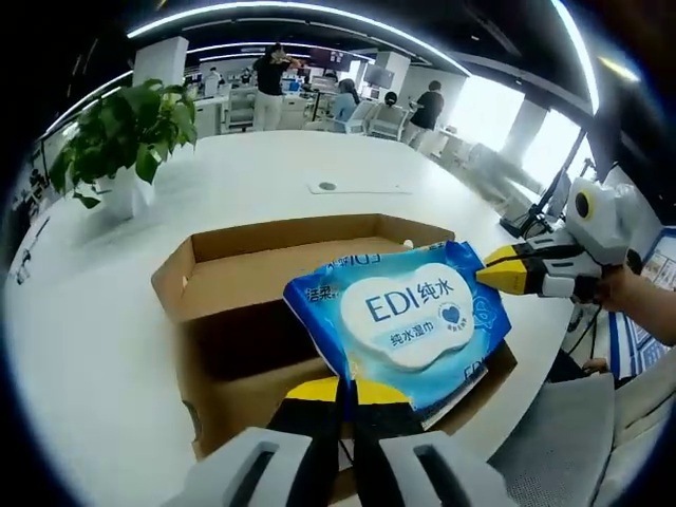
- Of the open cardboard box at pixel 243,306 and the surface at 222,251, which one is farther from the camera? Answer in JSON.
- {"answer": "surface at 222,251"}
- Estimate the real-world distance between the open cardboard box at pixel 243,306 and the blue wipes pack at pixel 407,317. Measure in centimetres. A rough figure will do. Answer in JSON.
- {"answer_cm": 12}
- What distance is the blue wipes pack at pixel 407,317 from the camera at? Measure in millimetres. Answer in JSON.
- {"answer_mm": 139}
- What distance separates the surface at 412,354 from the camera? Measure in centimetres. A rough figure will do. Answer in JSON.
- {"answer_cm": 12}
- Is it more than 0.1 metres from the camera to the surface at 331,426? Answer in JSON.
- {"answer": false}
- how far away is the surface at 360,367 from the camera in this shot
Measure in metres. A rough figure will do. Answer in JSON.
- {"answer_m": 0.12}
